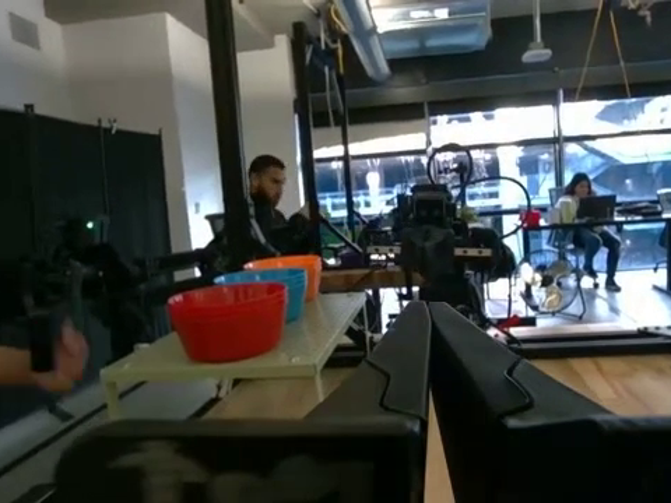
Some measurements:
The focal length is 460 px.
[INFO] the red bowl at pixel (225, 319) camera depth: 42cm.
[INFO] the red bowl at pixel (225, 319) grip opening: 10cm.
